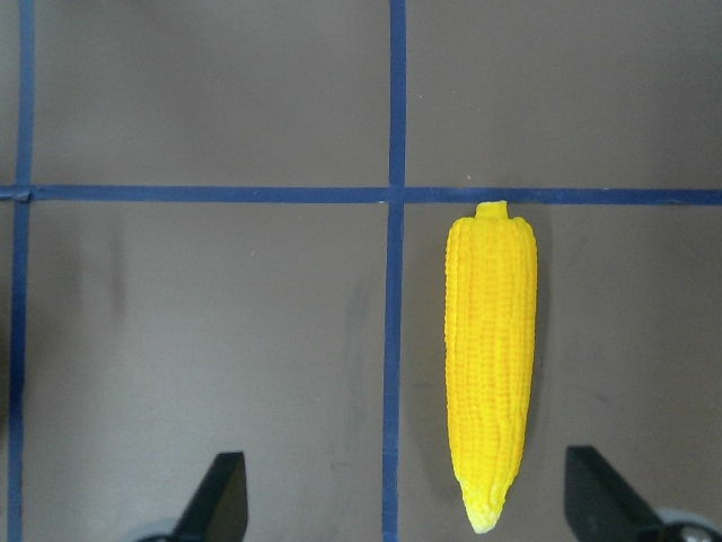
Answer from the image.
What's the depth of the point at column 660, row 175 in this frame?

31.8cm.

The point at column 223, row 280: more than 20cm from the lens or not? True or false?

True.

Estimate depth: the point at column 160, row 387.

33.1cm.

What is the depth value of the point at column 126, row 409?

33.2cm.

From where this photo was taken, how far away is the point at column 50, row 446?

33.4cm.

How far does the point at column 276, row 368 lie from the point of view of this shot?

32.8cm.

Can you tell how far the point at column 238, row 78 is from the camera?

32.7cm.

